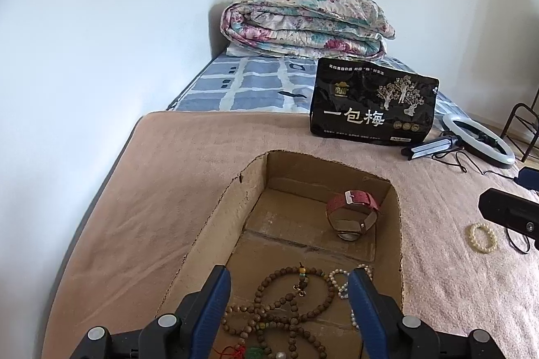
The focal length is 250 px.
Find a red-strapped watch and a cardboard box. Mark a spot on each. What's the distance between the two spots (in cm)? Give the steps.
Red-strapped watch: pixel (358, 201), depth ≈ 25.5 cm
Cardboard box: pixel (269, 223), depth ≈ 29.9 cm
Offset across the image ≈ 9.8 cm
Depth offset = 29.9 - 25.5 = 4.4 cm
Total distance = √(offset across the image² + depth offset²) = √(9.8² + 4.4²) = 10.7 cm
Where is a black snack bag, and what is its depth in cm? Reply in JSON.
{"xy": [360, 100], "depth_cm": 40.6}
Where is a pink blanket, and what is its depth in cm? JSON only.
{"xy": [180, 160], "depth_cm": 38.1}
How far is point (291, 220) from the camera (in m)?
0.305
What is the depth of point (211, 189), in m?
0.340
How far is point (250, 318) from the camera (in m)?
0.213
